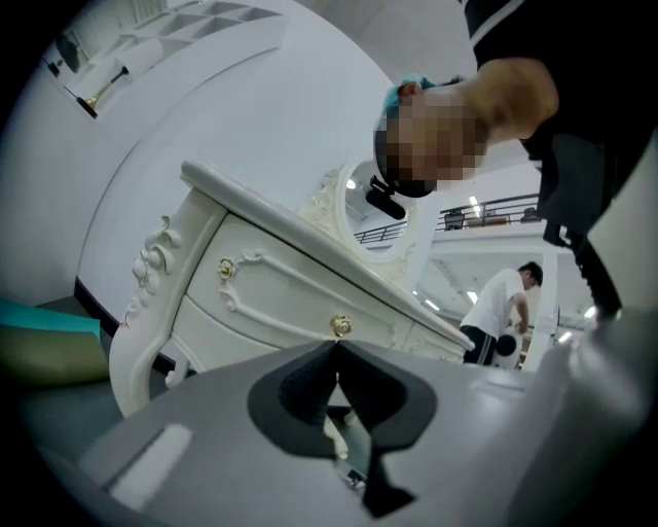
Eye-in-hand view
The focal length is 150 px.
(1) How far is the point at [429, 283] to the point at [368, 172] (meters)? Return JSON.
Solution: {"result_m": 5.098}
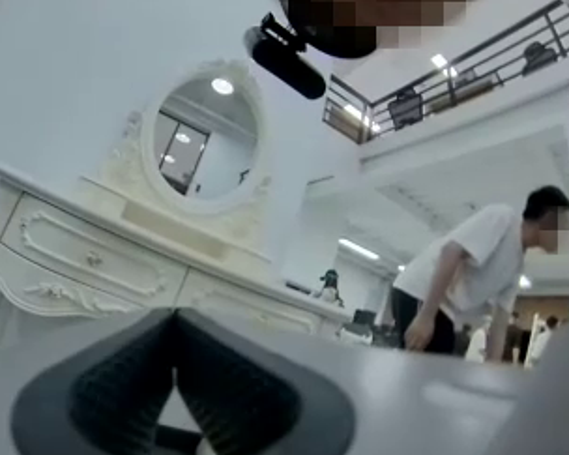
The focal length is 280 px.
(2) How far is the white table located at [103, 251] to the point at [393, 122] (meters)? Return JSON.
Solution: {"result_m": 4.191}
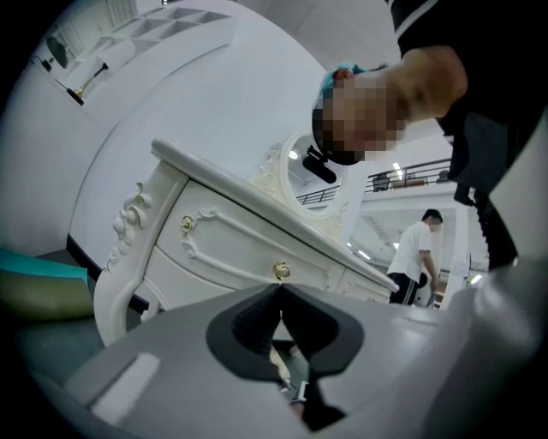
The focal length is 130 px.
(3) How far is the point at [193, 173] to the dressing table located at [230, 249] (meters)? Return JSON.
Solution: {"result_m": 0.125}
